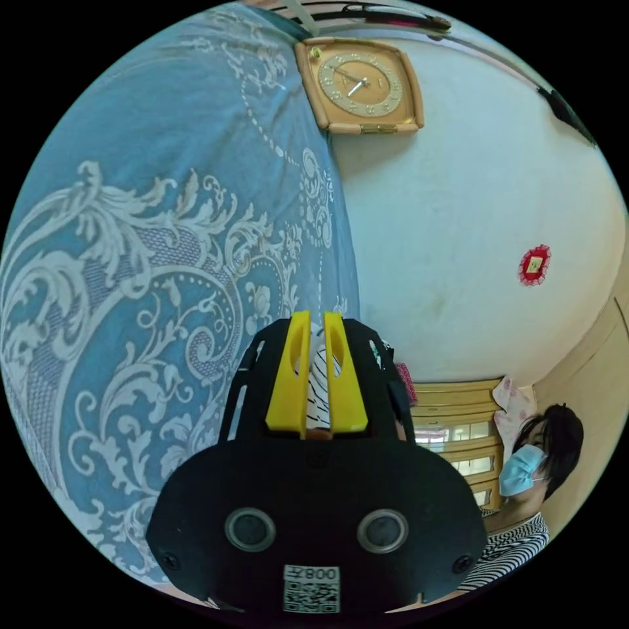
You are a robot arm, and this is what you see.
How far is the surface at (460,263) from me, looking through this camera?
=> About 0.882 meters.
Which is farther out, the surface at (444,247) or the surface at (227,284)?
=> The surface at (444,247).
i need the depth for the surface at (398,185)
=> About 0.673 meters.
